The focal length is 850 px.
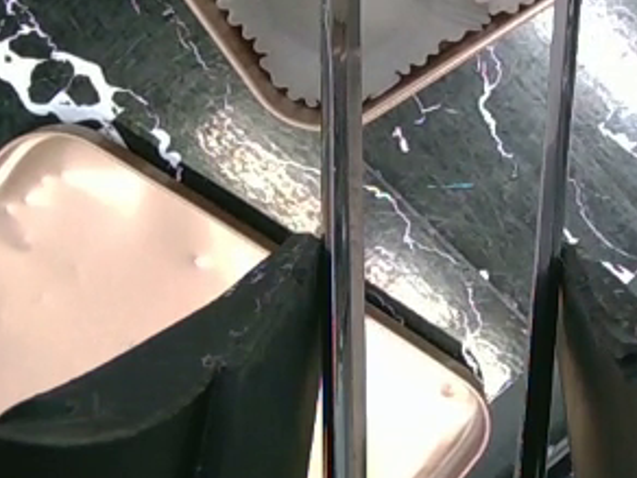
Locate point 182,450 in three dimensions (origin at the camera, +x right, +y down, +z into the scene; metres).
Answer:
(-0.011, 0.017, 0.073)

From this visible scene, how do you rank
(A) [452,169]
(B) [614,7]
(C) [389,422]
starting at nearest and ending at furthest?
(B) [614,7] < (A) [452,169] < (C) [389,422]

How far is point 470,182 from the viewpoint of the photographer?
276 millimetres

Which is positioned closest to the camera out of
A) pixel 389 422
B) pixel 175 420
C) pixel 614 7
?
pixel 175 420

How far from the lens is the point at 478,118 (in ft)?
0.877

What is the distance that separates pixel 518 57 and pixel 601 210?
5.9cm

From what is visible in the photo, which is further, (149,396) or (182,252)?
(182,252)

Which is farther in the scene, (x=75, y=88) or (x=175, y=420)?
(x=75, y=88)

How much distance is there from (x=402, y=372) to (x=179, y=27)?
0.448 ft

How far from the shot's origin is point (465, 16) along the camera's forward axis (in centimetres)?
23.0

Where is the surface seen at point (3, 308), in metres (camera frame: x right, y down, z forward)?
(-0.103, 0.022, 0.306)

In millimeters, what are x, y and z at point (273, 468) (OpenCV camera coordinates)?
(-5, 28, 109)

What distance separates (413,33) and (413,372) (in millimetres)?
122

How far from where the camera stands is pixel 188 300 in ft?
0.979

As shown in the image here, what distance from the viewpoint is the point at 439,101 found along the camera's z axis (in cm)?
26.7

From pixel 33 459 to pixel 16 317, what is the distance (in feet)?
0.890

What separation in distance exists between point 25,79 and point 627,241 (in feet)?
0.660

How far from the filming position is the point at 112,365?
94mm

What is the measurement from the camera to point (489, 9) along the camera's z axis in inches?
8.90

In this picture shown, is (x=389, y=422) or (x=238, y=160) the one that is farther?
(x=389, y=422)

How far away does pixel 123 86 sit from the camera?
27.5cm

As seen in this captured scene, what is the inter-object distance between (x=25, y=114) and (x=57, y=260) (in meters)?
0.049

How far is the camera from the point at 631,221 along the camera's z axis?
0.902ft
